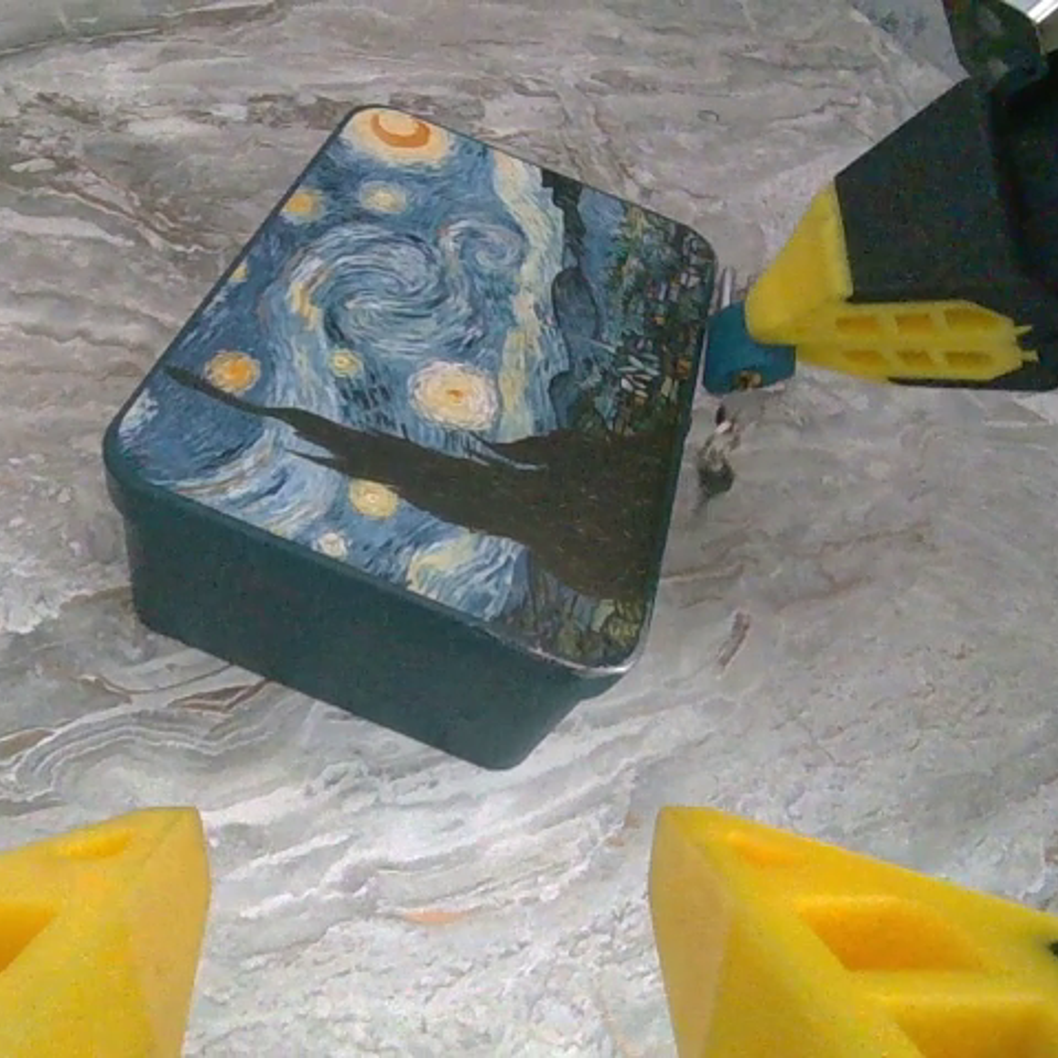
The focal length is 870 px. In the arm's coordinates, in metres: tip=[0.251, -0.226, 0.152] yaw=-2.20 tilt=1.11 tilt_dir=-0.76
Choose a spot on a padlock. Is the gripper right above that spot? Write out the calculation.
Padlock: pixel (750, 353)
Going straight down, the gripper lands at: (274, 1015)
Gap right in the image ≈ 0.101 m
Gap up in the image ≈ 0.147 m
Image right, in the arm's axes = (cos(yaw), sin(yaw)) = (cos(-2.20), sin(-2.20)) = (-0.589, -0.808)
Image up, in the arm's axes = (-sin(yaw), cos(yaw)) = (0.808, -0.589)
Move = gap right × image right + gap up × image up = 0.101 × (-0.589, -0.808) + 0.147 × (0.808, -0.589) = (0.059, -0.168) m
Goal = tip + move = (0.251, -0.226) + (0.059, -0.168) = (0.310, -0.394) m
Distance to move = √(0.059² + (-0.168)²) = 0.178 m
Lined up (within 0.02 m)? 0.178 ≥ 0.02, so no
